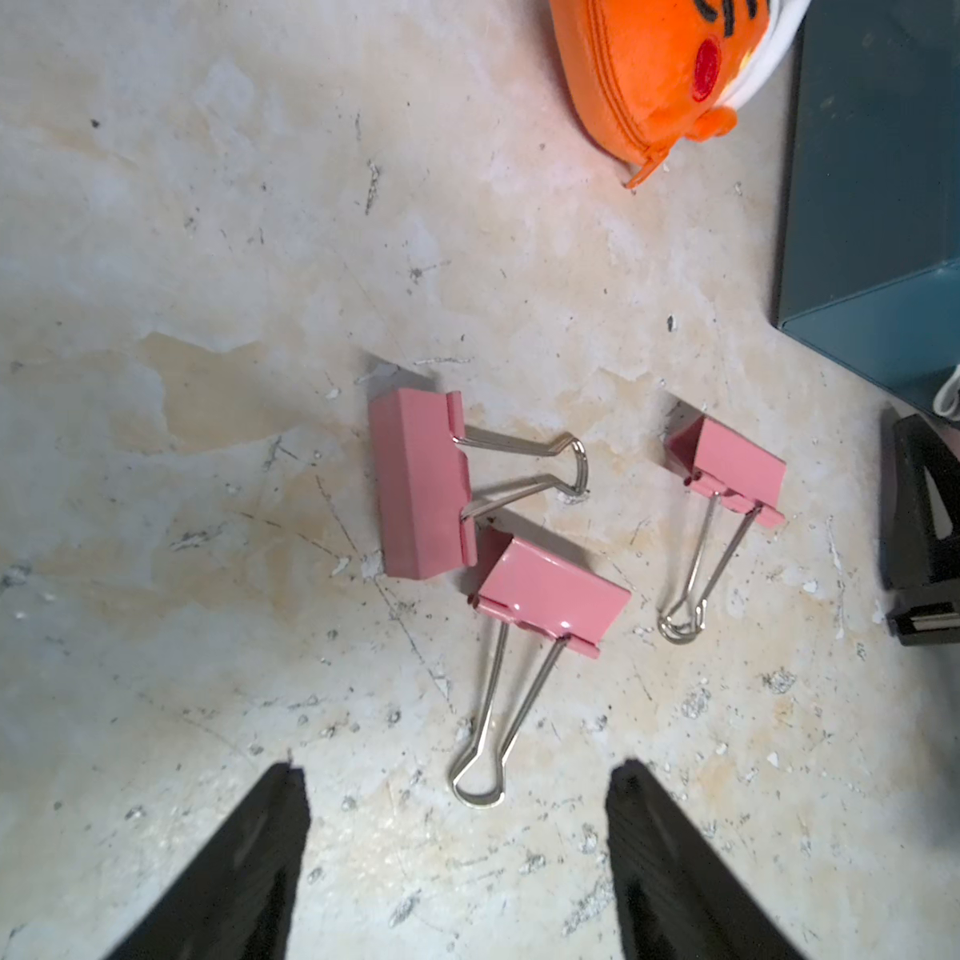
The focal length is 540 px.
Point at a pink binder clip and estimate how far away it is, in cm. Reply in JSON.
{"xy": [541, 594], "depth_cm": 17.2}
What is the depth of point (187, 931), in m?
0.063
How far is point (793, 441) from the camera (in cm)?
25.6
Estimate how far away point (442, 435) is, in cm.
16.0
